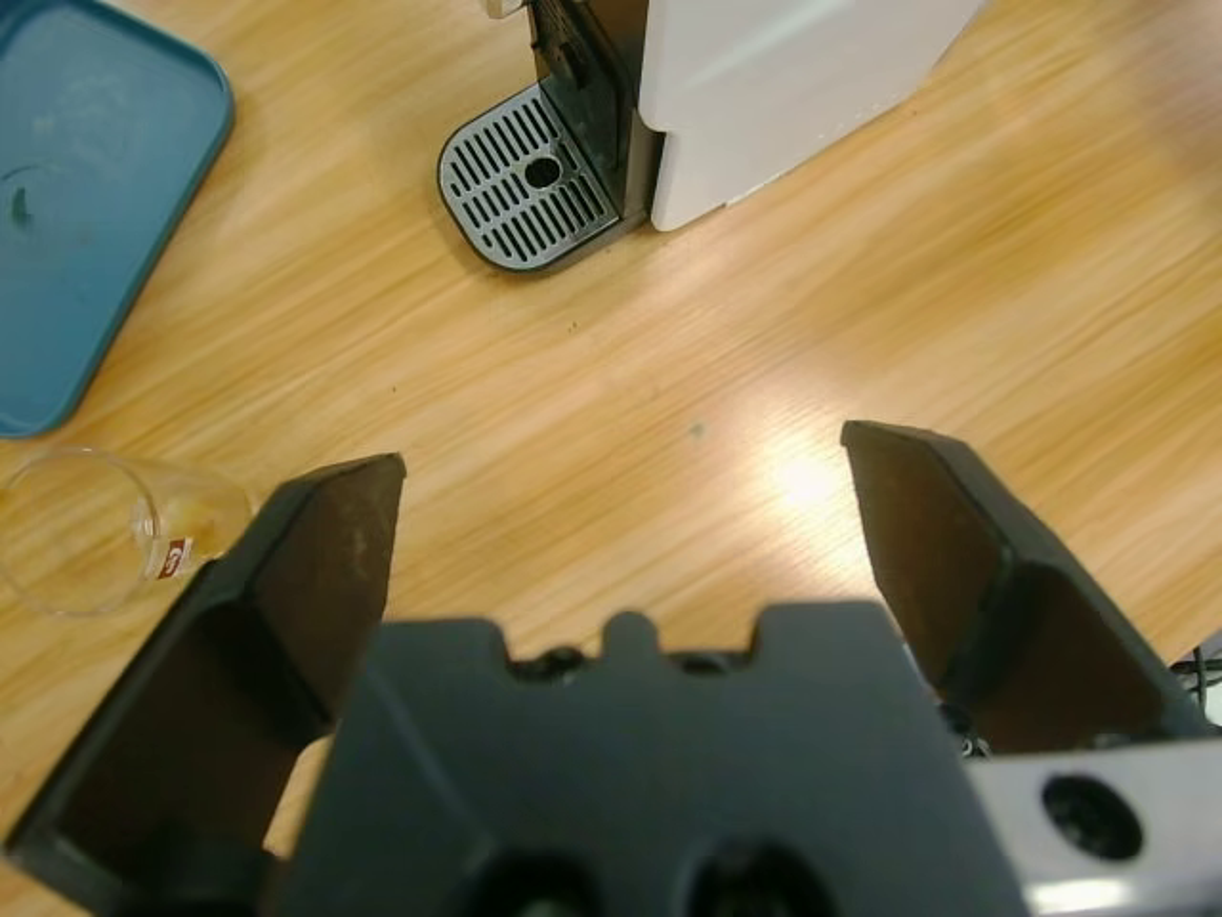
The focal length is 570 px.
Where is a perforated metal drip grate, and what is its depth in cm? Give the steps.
Pixel: (524, 191)
Opposite edges: (477, 120), (561, 254)
Size in pixels = sqrt((561 - 477)^2 + (254 - 120)^2) = 158 px
True size ≈ 8.2 cm
Depth = focal length * true size / size in pixels = 570 * 8.2 / 158 = 29.6 cm
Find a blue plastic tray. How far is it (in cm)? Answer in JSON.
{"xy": [117, 113], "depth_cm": 30.6}
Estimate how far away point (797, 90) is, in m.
0.24
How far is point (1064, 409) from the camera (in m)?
0.34
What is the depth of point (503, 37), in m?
0.32
